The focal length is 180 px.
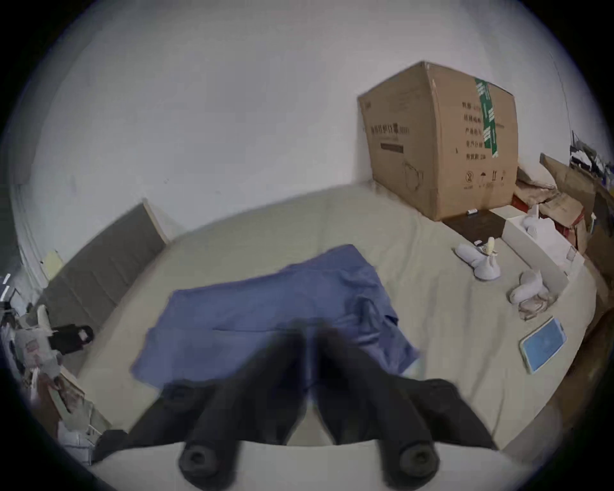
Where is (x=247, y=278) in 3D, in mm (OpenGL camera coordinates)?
(-168, -94, -494)

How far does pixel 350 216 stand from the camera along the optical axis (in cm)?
65.8

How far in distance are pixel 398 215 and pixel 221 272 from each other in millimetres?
634

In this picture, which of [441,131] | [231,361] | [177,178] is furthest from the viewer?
[177,178]

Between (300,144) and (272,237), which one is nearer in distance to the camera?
(272,237)

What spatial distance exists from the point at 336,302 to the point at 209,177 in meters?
1.040

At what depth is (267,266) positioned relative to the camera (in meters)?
0.521

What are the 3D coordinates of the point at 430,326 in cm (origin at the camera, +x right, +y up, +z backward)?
(21.5, -14.1, -24.9)

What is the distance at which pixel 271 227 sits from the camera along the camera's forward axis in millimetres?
752

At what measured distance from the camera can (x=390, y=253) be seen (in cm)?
43.3

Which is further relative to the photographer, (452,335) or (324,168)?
(324,168)

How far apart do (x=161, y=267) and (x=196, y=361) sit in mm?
740

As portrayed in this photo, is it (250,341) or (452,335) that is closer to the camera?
(452,335)

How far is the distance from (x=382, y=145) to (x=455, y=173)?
0.419m

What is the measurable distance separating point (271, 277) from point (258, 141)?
0.805 meters

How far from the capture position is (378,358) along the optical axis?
0.762 feet

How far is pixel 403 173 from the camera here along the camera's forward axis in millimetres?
631

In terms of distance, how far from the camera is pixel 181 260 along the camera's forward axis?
742mm

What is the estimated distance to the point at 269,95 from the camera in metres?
0.738

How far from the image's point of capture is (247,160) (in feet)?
3.051

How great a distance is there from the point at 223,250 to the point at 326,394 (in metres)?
0.722

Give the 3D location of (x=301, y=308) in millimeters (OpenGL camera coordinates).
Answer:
(-12, -127, -355)

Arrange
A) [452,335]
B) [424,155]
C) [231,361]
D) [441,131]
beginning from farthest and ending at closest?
[424,155], [441,131], [231,361], [452,335]
